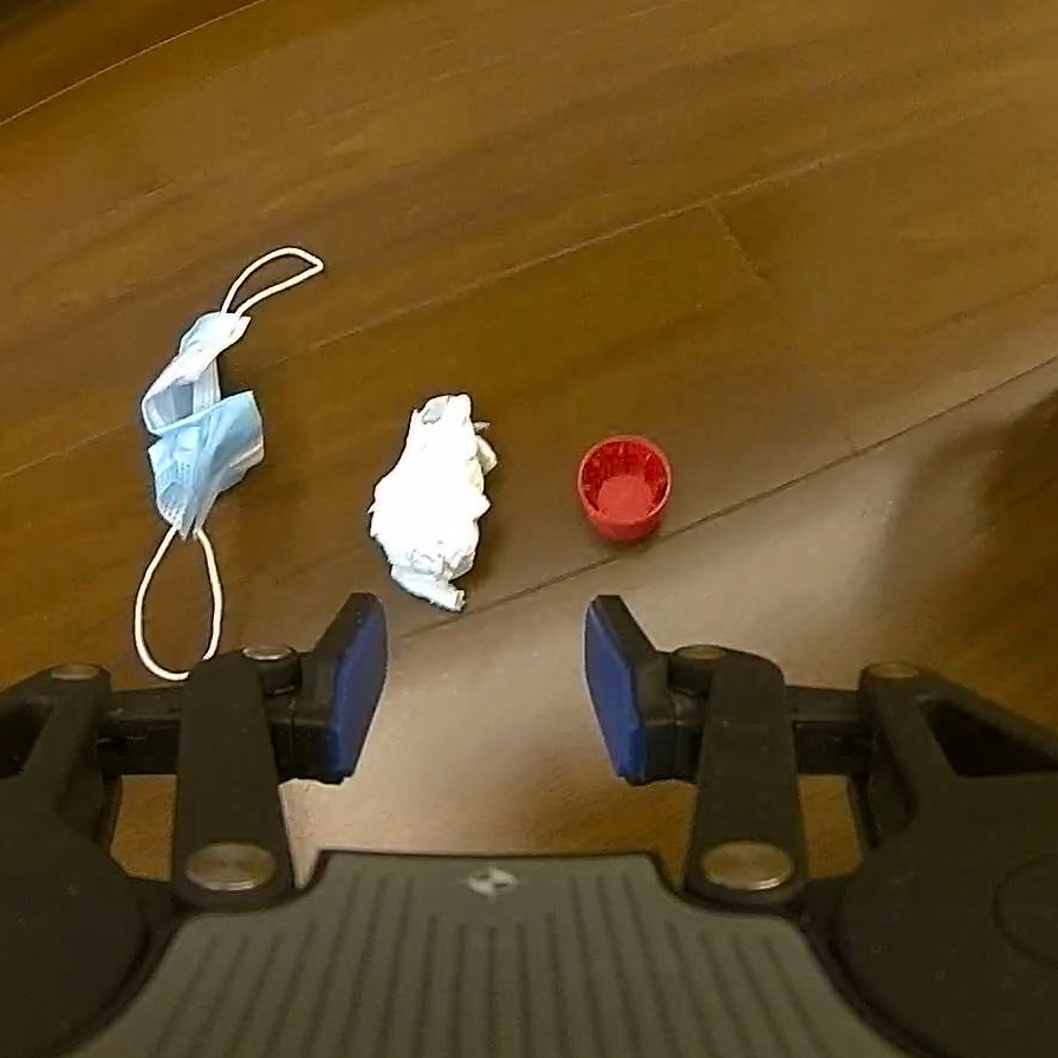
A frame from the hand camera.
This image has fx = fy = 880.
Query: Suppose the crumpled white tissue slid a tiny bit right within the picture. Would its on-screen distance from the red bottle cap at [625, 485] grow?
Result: no
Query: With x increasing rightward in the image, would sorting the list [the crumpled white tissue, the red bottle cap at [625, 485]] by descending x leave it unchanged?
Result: no
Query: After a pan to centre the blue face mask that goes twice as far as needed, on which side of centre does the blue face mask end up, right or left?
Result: right
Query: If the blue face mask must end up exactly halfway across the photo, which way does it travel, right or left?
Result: right
